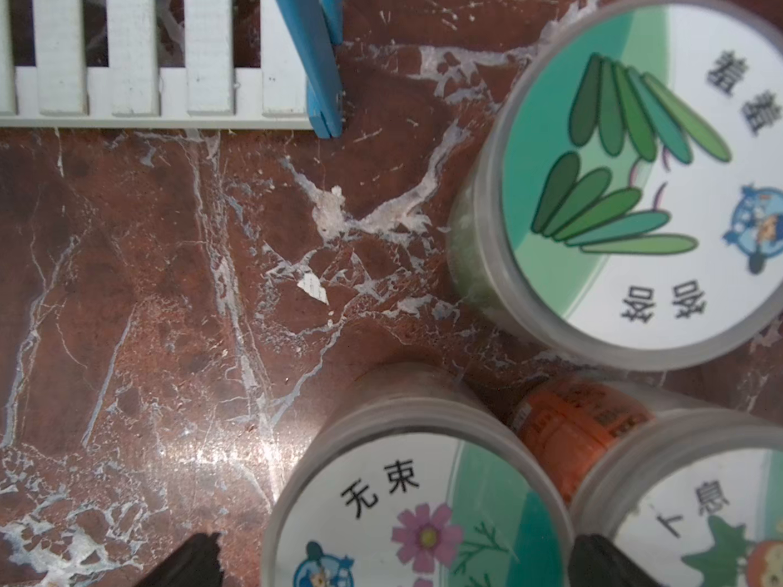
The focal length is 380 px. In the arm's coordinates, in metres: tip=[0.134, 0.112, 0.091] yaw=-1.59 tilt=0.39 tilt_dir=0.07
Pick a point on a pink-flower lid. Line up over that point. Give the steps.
Pink-flower lid: pixel (415, 548)
Spot straight below the gripper: (397, 543)
Gap right in the image ≈ 0.004 m
Gap up in the image ≈ -0.002 m
Image right, in the arm's axes = (cos(yaw), sin(yaw)) = (cos(-1.59), sin(-1.59)) = (-0.019, -1.000)
Image up, in the arm's axes = (-sin(yaw), cos(yaw)) = (1.000, -0.019)
Move = gap right · image right + gap up · image up = 0.004 · (-0.019, -1.000) + (-0.002) · (1.000, -0.019) = (-0.002, -0.004) m
New position = tip + move = (0.134, 0.112) + (-0.002, -0.004) = (0.132, 0.108) m
Length of the move = √((-0.002)² + (-0.004)²) = 0.004 m
Lined up already (within 0.02 m)? 0.004 < 0.02, so yes
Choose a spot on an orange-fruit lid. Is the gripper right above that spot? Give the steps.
Orange-fruit lid: pixel (739, 554)
Spot straight below the gripper: (397, 543)
Gap right in the image ≈ 0.088 m
Gap up in the image ≈ -0.002 m
Image right, in the arm's axes = (cos(yaw), sin(yaw)) = (cos(-1.59), sin(-1.59)) = (-0.019, -1.000)
Image up, in the arm's axes = (-sin(yaw), cos(yaw)) = (1.000, -0.019)
Move = gap right · image right + gap up · image up = 0.088 · (-0.019, -1.000) + (-0.002) · (1.000, -0.019) = (-0.004, -0.088) m
New position = tip + move = (0.134, 0.112) + (-0.004, -0.088) = (0.130, 0.024) m
Length of the move = √((-0.004)² + (-0.088)²) = 0.088 m
Lined up (within 0.02 m)? 0.088 ≥ 0.02, so no
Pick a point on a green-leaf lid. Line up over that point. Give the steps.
Green-leaf lid: pixel (664, 190)
Spot straight below the gripper: (397, 543)
Gap right in the image ≈ 0.063 m
Gap up in the image ≈ 0.083 m
Image right, in the arm's axes = (cos(yaw), sin(yaw)) = (cos(-1.59), sin(-1.59)) = (-0.019, -1.000)
Image up, in the arm's axes = (-sin(yaw), cos(yaw)) = (1.000, -0.019)
Move = gap right · image right + gap up · image up = 0.063 · (-0.019, -1.000) + 0.083 · (1.000, -0.019) = (0.082, -0.065) m
New position = tip + move = (0.134, 0.112) + (0.082, -0.065) = (0.216, 0.047) m
Length of the move = √(0.082² + (-0.065)²) = 0.105 m
Lined up already (within 0.02 m)? 0.105 ≥ 0.02, so no
